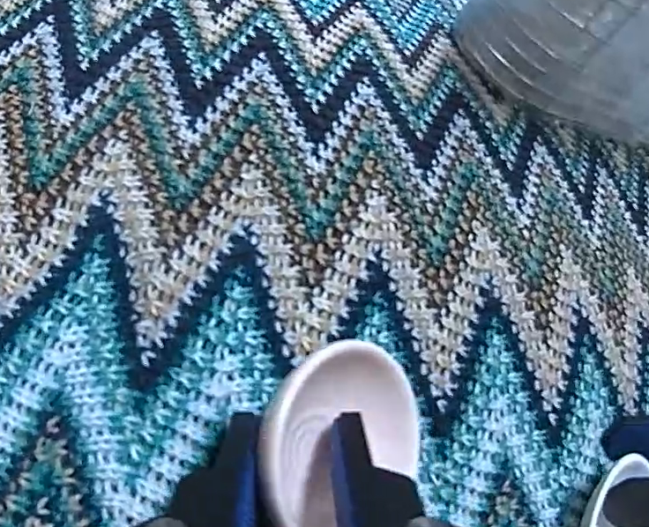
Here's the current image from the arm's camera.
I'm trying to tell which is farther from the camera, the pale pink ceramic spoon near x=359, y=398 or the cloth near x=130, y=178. cloth
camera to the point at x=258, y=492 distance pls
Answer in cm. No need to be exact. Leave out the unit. 11
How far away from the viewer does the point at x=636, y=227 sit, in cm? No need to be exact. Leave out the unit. 22
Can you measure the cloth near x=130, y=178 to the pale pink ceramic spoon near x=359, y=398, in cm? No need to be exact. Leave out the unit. 9
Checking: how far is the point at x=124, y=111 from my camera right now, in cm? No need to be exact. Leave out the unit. 16
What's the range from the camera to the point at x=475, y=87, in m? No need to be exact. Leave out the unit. 0.23
